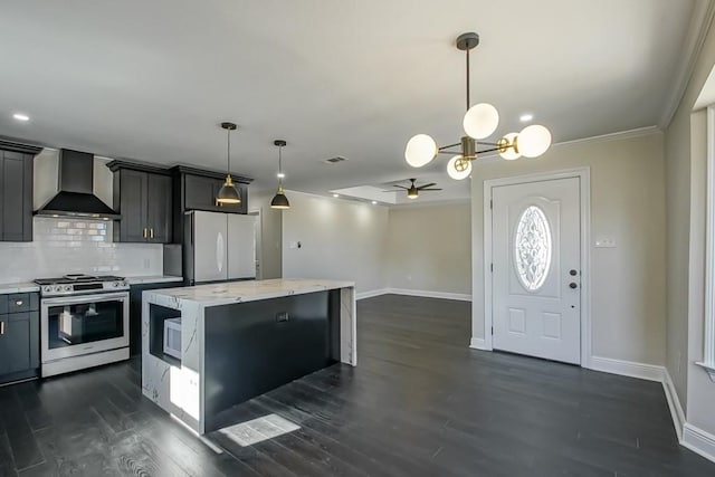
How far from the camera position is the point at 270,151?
4.36 metres

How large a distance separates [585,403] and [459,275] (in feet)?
18.0

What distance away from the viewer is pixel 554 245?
412cm

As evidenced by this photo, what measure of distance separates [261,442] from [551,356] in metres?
3.33

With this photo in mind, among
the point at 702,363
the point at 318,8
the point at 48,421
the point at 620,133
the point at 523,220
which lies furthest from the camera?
the point at 523,220

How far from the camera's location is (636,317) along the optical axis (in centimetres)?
366

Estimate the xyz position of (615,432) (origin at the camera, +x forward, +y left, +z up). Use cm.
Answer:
(260, -185, -140)

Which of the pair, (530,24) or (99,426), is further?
(99,426)

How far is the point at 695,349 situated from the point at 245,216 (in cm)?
516

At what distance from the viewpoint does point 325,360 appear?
4.00m

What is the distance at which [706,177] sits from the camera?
2311mm

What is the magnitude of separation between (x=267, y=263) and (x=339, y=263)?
1705 mm

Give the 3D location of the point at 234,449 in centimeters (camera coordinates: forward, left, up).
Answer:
(239, 82, -140)

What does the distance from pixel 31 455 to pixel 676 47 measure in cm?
469

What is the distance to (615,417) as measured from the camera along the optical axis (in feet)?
9.29

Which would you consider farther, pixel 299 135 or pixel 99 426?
pixel 299 135

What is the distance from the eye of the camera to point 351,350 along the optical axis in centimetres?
407

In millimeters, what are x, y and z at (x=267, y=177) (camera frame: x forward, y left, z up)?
(5926, 1474, 1007)

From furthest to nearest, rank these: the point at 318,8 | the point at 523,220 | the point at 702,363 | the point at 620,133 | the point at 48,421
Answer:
1. the point at 523,220
2. the point at 620,133
3. the point at 48,421
4. the point at 702,363
5. the point at 318,8

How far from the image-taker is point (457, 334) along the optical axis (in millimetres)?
5426

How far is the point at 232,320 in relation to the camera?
3.03 metres

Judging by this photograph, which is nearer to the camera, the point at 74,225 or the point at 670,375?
the point at 670,375

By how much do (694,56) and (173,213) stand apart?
556cm
